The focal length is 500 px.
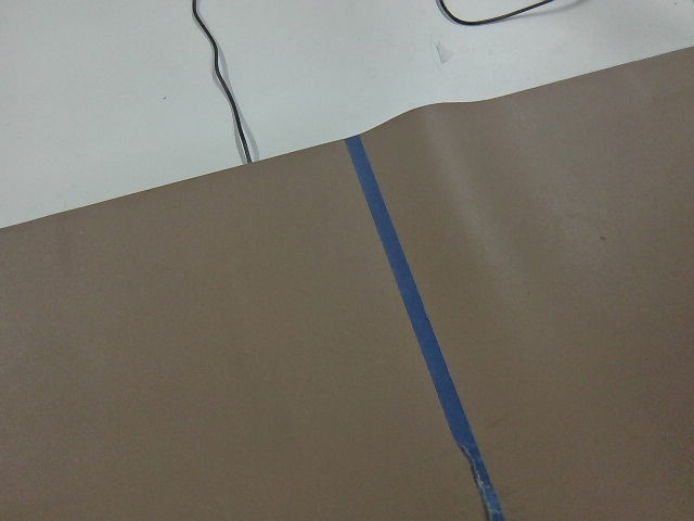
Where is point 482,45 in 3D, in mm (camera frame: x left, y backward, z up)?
(-134, -501, 217)

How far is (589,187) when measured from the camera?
1.032ft

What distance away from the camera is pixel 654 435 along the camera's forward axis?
258 mm

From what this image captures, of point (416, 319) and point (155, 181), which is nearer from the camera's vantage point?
point (416, 319)

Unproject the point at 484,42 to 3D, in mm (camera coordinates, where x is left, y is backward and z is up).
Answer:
(-136, -502, 220)

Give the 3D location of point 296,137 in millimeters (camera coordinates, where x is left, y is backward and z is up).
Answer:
(47, -463, 116)

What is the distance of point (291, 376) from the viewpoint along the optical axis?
0.277 metres

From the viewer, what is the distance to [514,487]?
0.824 ft

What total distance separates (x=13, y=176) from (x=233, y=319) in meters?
0.311

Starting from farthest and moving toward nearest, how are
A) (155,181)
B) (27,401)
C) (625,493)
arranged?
1. (155,181)
2. (27,401)
3. (625,493)

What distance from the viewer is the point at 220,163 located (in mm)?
453

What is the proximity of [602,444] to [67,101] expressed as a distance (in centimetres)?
52.6

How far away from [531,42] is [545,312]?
33.5 cm

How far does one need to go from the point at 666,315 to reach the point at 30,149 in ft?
1.725

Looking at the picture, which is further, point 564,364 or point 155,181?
point 155,181

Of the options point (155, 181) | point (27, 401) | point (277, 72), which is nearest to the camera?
point (27, 401)

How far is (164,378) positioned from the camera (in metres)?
0.278

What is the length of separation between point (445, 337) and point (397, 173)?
109 millimetres

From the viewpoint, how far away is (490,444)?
10.20 inches

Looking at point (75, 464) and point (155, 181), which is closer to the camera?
point (75, 464)

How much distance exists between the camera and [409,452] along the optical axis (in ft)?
0.852

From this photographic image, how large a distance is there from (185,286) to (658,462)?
27.1 cm

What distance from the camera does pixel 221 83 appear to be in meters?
0.491
